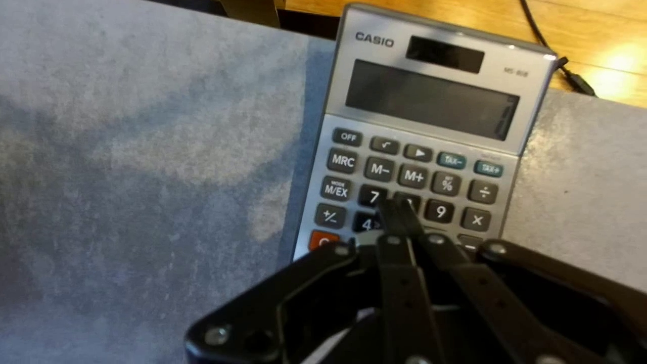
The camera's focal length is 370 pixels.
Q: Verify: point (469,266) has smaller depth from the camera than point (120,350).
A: yes
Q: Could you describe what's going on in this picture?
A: A black gripper is held over the lower keys of a Casio calculator, which lies on a flat surface. The calculator's screen looks blank. Behind the surface's edge there is a shiny wooden floor with a dark cable on it.
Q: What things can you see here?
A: I can see a calculator on a flat surface, a black gripper, a dark cable and part of a wooden floor.
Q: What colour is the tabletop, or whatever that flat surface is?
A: Mottled grey.
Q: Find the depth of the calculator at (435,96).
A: About 183 millimeters from the camera.
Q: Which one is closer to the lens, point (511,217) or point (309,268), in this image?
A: Should be point (309,268).
